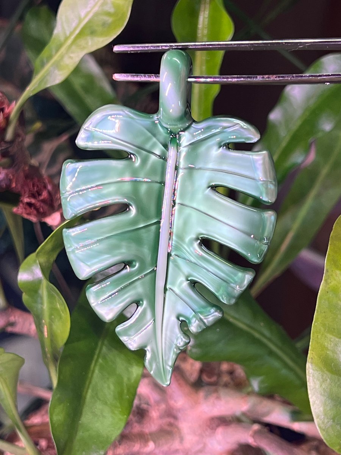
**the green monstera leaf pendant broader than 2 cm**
yep

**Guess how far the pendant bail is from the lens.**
9.7 cm

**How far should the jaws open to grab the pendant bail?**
0.5 cm

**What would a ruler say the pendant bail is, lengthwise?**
1.5 cm

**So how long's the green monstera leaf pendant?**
6.5 cm

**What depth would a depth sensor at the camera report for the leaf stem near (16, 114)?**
12.0 cm

